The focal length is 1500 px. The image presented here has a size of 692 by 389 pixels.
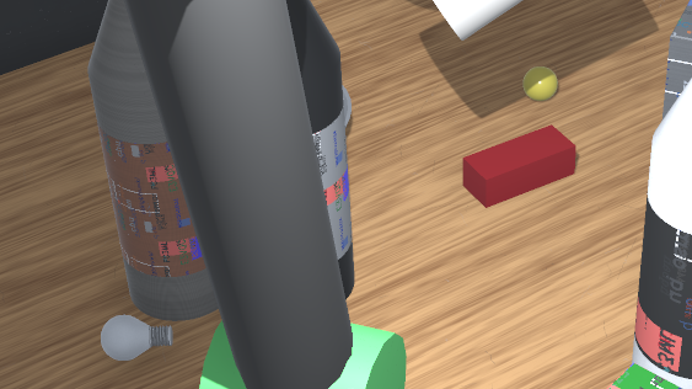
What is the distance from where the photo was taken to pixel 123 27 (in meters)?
0.906

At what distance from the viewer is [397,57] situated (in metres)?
1.276

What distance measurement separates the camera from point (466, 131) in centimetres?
118.6

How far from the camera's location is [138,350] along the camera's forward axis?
988 mm

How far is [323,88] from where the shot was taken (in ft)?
3.028

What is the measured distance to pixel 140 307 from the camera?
1.036 meters

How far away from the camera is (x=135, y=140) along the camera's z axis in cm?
93.7

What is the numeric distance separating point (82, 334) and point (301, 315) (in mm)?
407

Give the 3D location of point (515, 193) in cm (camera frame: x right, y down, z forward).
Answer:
(12.6, 0.0, 111.6)

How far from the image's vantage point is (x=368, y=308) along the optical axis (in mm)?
1029

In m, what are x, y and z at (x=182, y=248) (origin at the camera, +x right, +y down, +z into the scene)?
(-0.108, 0.035, 0.991)
